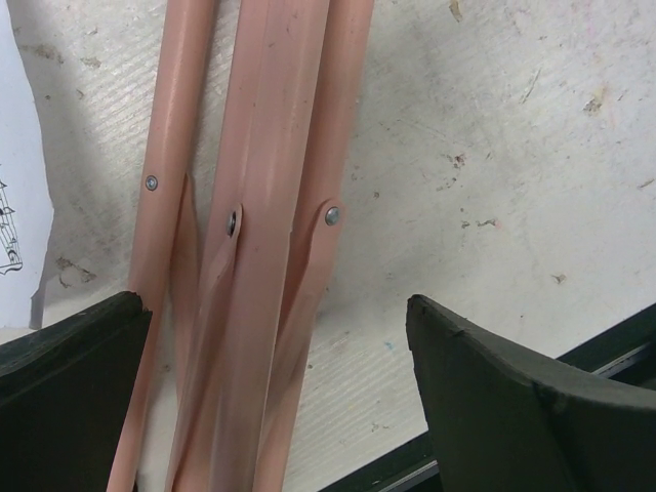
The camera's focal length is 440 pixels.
* **camera range to pixel (597, 301):** 0.204 meters
* **which farther pixel (576, 237) vs pixel (156, 125):** pixel (576, 237)
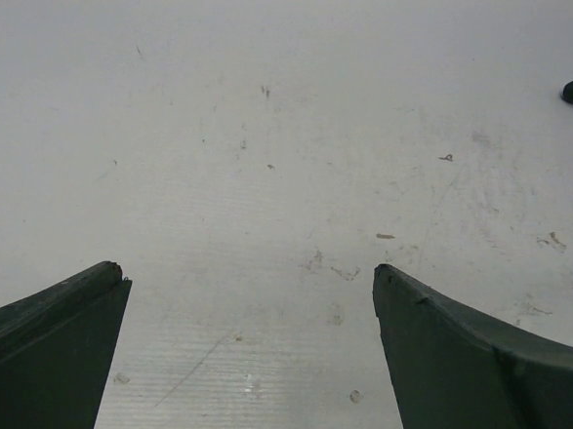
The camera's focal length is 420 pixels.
* **camera range to pixel (355, 65):** 0.381 meters
* **which farther pixel (28, 406) vs pixel (186, 421):** pixel (186, 421)
